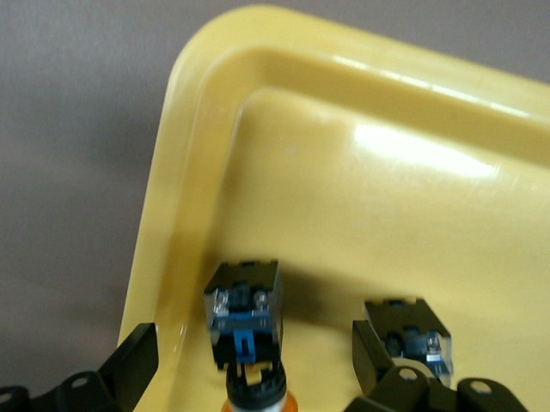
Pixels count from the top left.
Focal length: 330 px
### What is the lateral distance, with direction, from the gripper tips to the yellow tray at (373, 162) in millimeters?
right by 55 millimetres

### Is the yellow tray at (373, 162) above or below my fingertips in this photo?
above

